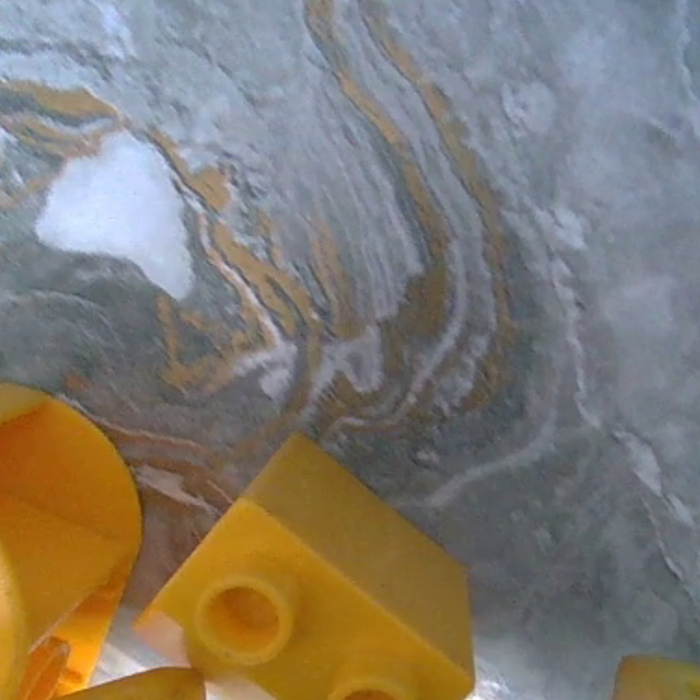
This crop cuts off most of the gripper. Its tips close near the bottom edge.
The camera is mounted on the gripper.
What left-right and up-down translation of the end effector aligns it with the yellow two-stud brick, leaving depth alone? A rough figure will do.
Left 1 cm and up 2 cm.

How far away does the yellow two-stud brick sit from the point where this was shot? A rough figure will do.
~8 cm.

